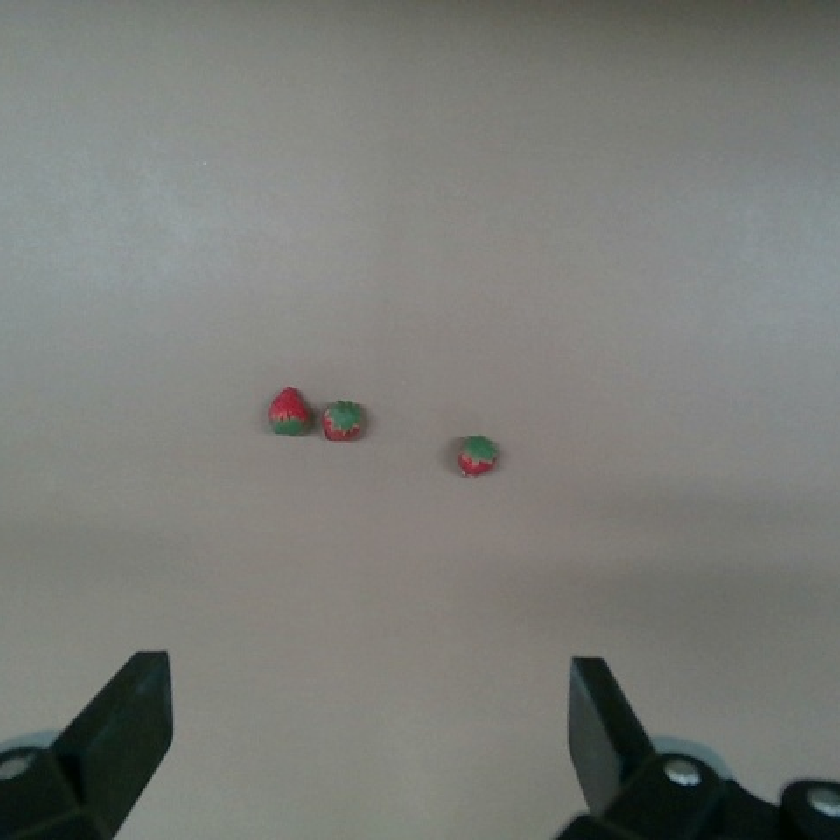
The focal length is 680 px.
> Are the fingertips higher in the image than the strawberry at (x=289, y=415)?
No.
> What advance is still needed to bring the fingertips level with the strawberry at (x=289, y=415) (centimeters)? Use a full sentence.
The along-axis distance from the fingertips to the strawberry at (x=289, y=415) works out to 39.4 centimeters.
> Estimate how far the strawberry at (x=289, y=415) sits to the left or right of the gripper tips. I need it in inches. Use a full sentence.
Seen from the wrist camera, the strawberry at (x=289, y=415) is offset from the fingertips by 3.6 inches left.
